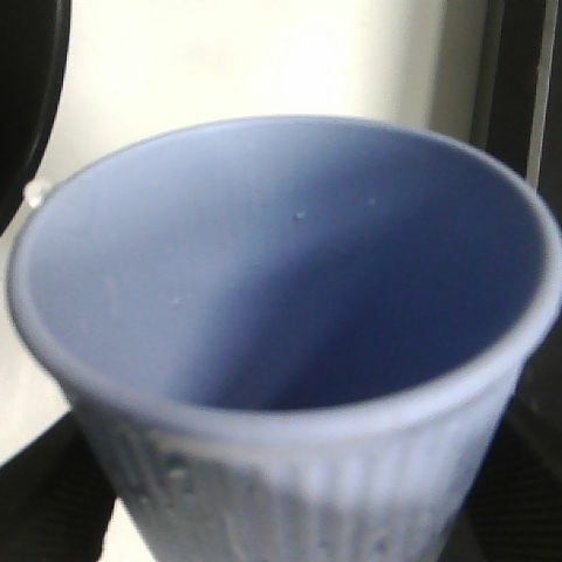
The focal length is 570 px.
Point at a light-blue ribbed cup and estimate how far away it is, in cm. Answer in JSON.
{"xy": [287, 315], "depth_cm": 14.0}
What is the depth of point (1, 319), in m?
0.377
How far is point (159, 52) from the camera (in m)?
0.391
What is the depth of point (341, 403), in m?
0.146
